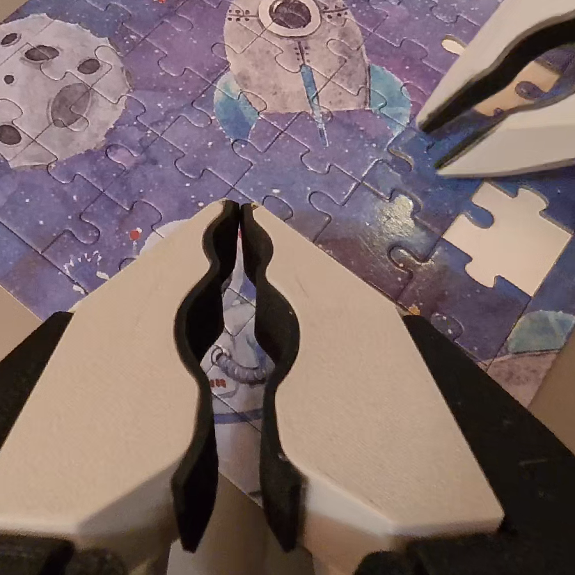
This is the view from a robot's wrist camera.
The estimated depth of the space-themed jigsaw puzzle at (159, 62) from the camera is 0.192 metres.
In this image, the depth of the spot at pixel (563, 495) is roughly 0.071 metres.
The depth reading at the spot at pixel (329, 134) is 0.188 metres.
